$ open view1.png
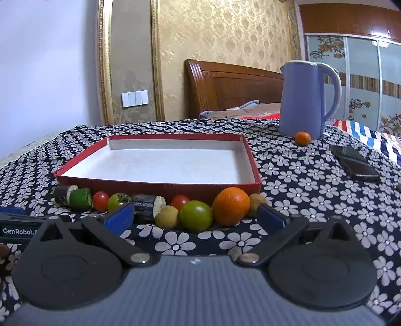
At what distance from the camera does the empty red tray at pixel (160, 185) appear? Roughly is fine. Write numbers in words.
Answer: Twenty-three centimetres.
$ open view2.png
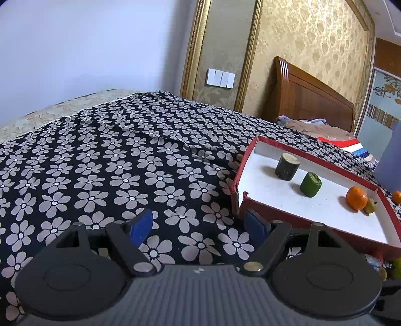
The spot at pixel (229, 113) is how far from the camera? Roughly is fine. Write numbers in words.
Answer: Sixty-one centimetres.
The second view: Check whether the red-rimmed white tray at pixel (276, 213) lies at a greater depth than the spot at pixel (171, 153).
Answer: Nope.
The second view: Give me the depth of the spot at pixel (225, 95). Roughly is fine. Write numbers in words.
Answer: One hundred two centimetres.
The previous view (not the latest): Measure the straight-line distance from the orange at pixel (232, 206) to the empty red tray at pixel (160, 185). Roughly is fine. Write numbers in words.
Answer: Nine centimetres.
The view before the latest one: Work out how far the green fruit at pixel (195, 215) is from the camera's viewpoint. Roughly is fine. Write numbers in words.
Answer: Eighteen centimetres.
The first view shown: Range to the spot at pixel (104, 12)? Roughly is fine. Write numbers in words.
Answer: Seventy-six centimetres.
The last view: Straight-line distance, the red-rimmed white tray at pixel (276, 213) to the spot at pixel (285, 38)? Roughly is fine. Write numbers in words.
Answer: One hundred thirty-nine centimetres.
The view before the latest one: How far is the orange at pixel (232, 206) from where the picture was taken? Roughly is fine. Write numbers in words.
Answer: Eighteen centimetres.
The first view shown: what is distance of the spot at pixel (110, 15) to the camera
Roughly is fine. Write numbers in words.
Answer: Eighty-one centimetres.
